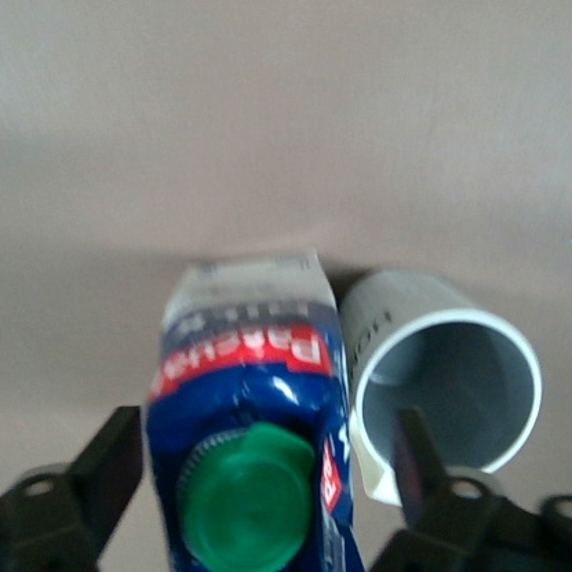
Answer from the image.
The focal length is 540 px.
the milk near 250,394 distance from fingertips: 2.5 cm
